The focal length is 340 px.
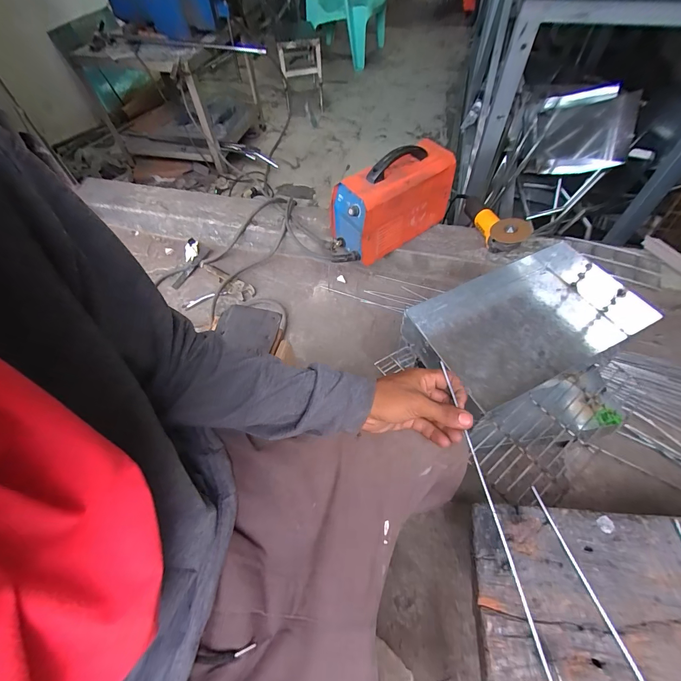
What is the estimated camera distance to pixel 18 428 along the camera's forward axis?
159 mm

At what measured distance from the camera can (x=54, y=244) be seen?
0.20m

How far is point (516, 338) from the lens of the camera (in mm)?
618

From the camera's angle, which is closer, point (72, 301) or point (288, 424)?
point (72, 301)

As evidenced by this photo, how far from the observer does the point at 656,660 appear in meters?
0.30

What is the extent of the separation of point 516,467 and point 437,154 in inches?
31.48

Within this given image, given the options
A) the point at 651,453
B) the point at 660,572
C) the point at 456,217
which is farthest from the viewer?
the point at 456,217

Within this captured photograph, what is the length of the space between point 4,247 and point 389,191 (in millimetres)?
786

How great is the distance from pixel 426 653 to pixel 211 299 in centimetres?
101.8

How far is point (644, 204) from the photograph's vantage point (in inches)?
42.71

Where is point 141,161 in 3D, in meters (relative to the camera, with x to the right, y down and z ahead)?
(-1.141, -1.026, 1.928)

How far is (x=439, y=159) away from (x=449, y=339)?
56.5 cm

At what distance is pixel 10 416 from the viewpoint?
15.5cm

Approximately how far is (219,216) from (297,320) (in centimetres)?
45.0

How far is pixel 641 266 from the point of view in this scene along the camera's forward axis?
920mm

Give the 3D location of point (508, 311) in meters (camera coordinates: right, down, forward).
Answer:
(0.329, -0.057, 0.658)

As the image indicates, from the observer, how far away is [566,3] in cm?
73.3

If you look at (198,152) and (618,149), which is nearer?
(618,149)

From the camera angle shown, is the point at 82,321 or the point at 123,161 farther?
the point at 123,161

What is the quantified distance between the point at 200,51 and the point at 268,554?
78.88 inches

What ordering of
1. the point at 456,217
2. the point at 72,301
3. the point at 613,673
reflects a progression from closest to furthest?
1. the point at 72,301
2. the point at 613,673
3. the point at 456,217

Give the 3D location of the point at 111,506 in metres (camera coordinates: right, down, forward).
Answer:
(-0.143, 0.104, 0.210)

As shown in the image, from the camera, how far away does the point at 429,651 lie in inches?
23.97
